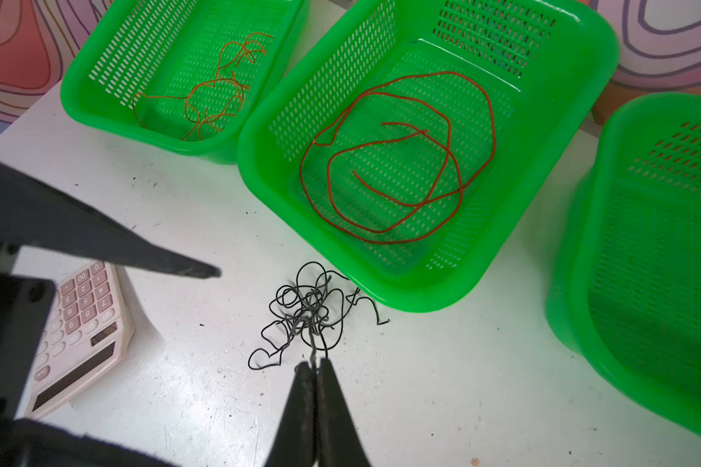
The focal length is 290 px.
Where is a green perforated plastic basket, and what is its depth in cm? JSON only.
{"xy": [642, 303], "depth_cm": 30.2}
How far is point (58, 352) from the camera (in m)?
0.34
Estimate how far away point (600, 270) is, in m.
0.32
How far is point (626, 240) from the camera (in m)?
0.33
